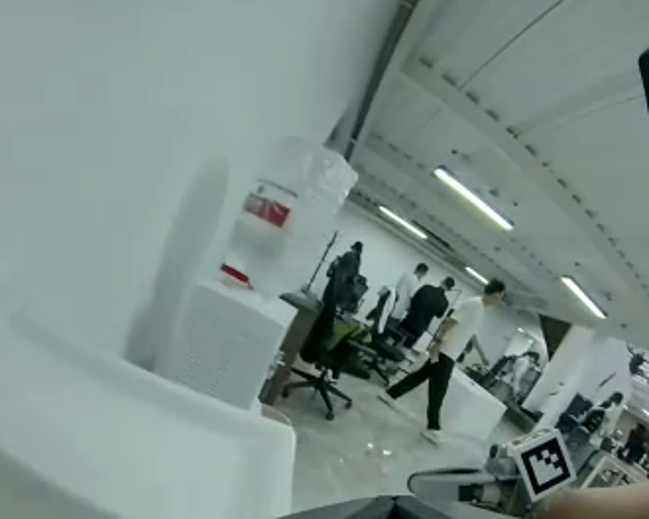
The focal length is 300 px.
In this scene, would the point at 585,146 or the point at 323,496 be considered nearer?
the point at 323,496

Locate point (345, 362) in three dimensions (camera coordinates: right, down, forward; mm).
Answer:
(138, 752, 2121)

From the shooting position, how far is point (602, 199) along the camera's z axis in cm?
222.9

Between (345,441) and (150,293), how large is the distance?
1.625 metres

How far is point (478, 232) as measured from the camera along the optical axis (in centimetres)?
487.2

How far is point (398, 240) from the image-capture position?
5.338 meters

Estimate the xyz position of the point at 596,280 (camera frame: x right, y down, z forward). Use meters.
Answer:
(4.029, 0.022, 3.441)

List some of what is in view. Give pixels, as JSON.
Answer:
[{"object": "sink", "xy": [56, 443]}]

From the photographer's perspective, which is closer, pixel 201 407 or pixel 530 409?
pixel 201 407

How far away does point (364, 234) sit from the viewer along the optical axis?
529.3 cm

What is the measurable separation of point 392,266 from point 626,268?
144.29 inches

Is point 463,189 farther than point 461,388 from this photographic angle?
Yes

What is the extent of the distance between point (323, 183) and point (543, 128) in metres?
2.390

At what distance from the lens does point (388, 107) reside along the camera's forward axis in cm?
343.9

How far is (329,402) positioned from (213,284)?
1.710 metres

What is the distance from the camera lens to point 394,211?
5186 mm

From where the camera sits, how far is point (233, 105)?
90.3cm

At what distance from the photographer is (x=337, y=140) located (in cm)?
417.7
